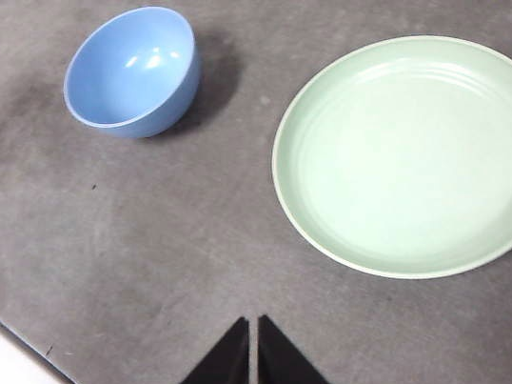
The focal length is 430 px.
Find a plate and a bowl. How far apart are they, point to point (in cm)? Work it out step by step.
Plate: at (412, 153), depth ≈ 33.3 cm
Bowl: at (133, 70), depth ≈ 44.8 cm
Difference across the image ≈ 26.9 cm
Depth difference = 44.8 − 33.3 = 11.5 cm
Total distance = √(difference across the image² + depth difference²) = √(26.9² + 11.5²) = 29.3 cm
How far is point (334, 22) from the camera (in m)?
0.410
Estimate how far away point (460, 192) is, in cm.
31.1
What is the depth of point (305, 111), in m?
0.365
